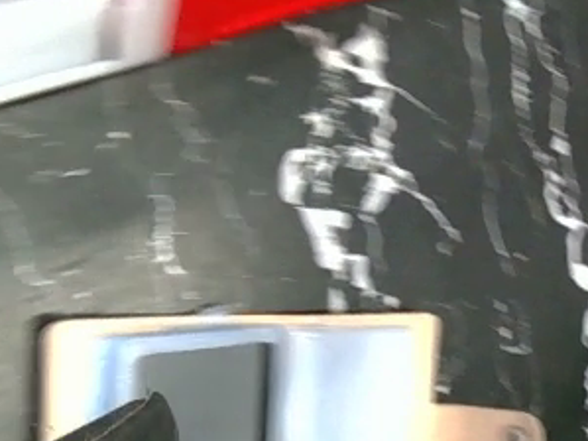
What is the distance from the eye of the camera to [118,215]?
0.922ft

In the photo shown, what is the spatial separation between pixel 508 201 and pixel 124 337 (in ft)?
0.62

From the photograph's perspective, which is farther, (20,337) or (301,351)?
(301,351)

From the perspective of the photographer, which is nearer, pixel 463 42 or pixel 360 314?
pixel 360 314

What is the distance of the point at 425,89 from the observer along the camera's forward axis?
0.35 m

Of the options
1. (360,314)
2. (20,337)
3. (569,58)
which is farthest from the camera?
(569,58)

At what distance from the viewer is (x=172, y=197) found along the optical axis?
0.953 feet

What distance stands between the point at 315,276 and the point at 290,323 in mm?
23

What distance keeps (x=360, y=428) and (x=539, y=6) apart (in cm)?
20.5

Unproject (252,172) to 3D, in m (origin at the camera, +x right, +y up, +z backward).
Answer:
(-0.013, 0.016, -0.306)

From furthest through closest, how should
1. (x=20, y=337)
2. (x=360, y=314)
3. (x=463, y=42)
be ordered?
(x=463, y=42)
(x=360, y=314)
(x=20, y=337)

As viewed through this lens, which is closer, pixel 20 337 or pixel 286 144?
pixel 20 337

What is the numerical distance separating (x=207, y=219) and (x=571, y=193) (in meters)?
0.20

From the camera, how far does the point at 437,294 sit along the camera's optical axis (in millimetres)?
360

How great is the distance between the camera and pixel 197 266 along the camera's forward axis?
0.972 ft

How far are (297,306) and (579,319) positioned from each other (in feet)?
0.57

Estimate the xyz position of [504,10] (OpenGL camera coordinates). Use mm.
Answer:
(92, 91, -371)

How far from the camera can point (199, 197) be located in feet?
0.97

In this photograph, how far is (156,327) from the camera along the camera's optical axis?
0.929ft

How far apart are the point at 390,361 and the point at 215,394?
0.08 m

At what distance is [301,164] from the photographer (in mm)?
317

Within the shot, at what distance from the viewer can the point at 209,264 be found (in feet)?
0.98

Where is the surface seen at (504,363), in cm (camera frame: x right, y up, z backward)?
(9.9, -6.7, -38.6)
